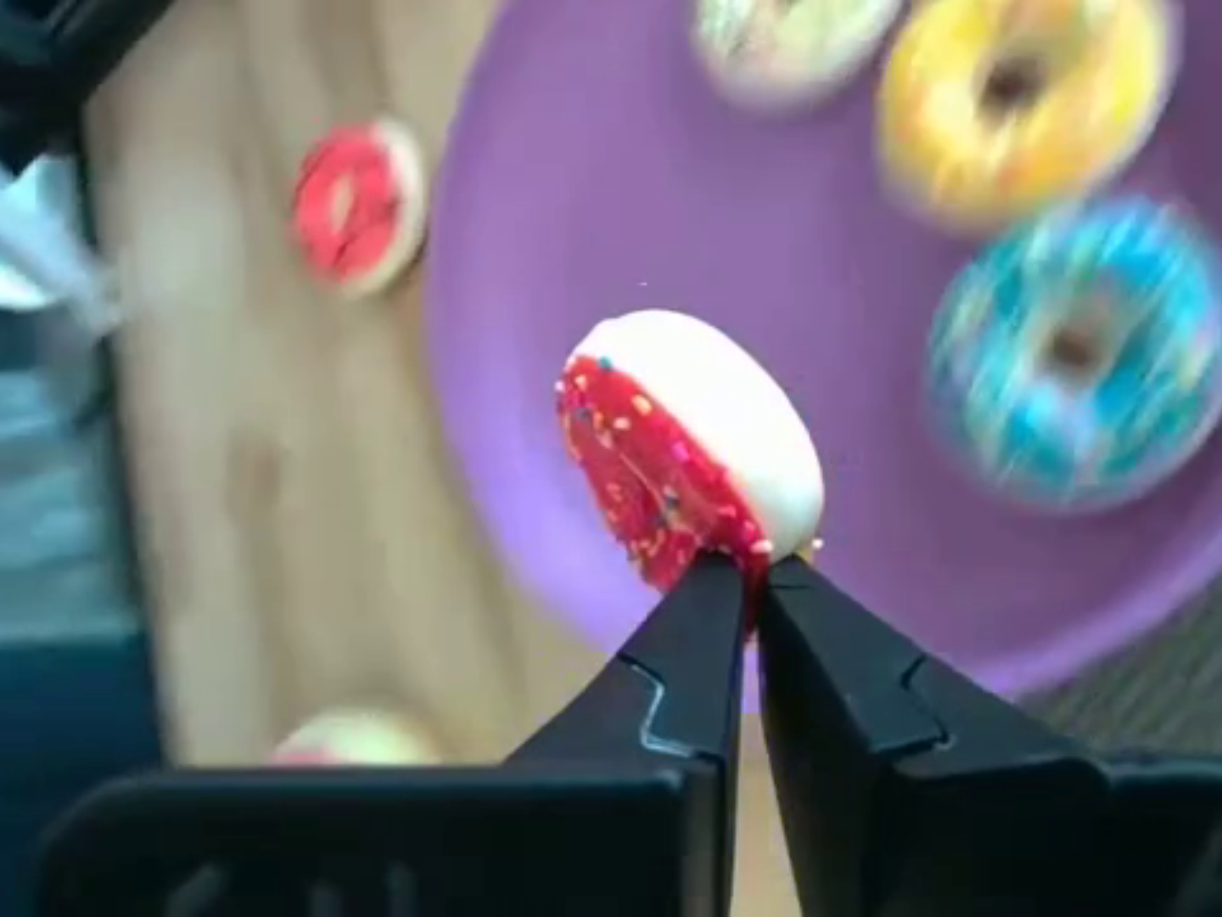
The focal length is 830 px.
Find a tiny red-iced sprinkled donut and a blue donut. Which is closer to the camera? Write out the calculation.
Tiny red-iced sprinkled donut: pixel (362, 189), depth ≈ 24.0 cm
Blue donut: pixel (1090, 317), depth ≈ 13.1 cm
Depths: 13.1 < 24.0
Answer: blue donut
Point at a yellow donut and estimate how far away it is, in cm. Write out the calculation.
Location: (1024, 85)
Edges: (879, 114), (1157, 114)
Size in the image = 1157 − 879 = 278 px
True size ≈ 4.6 cm
Depth = focal length × true size / size in the image = 830 × 4.6 / 278 = 13.7 cm
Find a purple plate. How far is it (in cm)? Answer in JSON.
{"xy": [632, 199], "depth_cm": 19.6}
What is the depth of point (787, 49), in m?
0.166
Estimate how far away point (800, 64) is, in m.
0.166
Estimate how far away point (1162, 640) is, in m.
0.144
